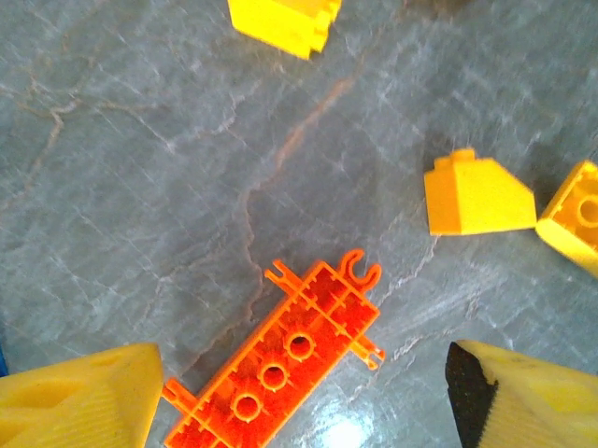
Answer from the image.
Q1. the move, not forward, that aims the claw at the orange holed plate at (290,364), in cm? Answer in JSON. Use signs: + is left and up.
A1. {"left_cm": 0.4, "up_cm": -4.9}

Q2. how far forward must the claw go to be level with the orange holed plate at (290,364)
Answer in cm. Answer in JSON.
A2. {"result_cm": 4.5}

